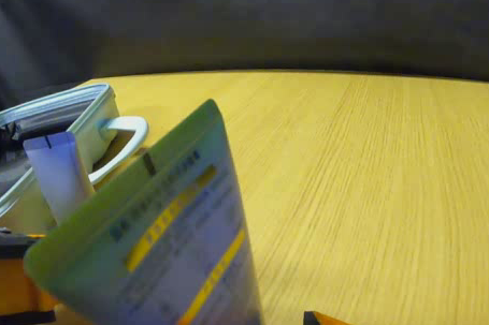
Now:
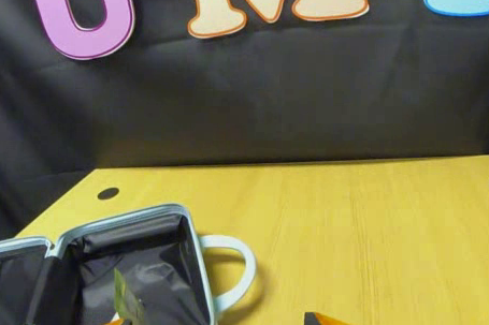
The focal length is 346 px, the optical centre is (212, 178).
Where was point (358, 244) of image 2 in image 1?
[318, 150]
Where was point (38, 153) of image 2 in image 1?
[37, 64]
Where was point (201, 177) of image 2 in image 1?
[182, 79]
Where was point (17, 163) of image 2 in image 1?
[20, 75]
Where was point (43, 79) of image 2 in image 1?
out of view
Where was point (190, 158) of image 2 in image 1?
[173, 62]
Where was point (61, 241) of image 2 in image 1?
out of view
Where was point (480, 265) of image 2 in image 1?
out of view
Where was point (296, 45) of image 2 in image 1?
out of view
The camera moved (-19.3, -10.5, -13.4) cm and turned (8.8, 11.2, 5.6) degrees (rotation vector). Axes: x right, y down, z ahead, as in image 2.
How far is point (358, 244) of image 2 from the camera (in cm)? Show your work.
In image 1: (318, 150)
Lens distortion: too large to triangulate
Depth: about 51.2 cm
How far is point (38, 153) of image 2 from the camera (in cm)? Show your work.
In image 1: (37, 64)
Lens distortion: too large to triangulate
Depth: about 95.1 cm
